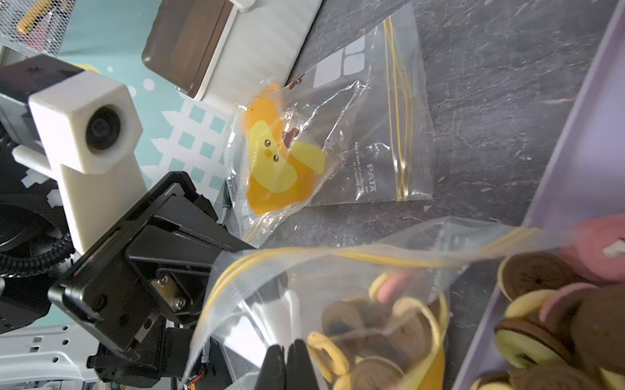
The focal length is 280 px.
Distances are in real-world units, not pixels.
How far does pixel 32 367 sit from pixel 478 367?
438 millimetres

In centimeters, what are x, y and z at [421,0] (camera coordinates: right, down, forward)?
(11.5, -19.5, 32.7)

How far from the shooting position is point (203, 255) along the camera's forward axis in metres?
0.143

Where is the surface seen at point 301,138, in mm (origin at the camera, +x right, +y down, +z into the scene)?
(-14, -56, 305)

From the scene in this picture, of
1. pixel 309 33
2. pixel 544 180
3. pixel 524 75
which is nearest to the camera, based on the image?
pixel 544 180

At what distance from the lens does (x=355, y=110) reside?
27.4 centimetres

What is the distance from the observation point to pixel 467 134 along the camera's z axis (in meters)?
0.240

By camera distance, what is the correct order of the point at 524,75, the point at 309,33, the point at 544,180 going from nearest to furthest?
the point at 544,180
the point at 524,75
the point at 309,33

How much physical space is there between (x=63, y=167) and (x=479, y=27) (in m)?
0.313

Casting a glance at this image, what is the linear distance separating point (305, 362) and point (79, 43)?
2.119ft

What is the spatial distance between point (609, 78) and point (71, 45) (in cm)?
68.8

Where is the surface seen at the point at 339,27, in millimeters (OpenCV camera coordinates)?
(37, -230, 436)

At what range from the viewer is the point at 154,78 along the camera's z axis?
1.809 ft

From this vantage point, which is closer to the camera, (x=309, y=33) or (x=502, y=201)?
(x=502, y=201)

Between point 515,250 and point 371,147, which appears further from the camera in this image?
point 371,147

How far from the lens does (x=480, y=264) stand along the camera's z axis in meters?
0.201

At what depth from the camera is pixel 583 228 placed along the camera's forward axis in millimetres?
159

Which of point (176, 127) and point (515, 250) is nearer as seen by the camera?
point (515, 250)

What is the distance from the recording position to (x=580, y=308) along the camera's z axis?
0.437ft

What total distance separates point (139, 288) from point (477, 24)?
1.059 feet

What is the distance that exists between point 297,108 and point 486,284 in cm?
21.8

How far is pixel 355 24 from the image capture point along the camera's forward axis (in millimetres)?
408

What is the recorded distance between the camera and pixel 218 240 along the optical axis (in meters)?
0.148
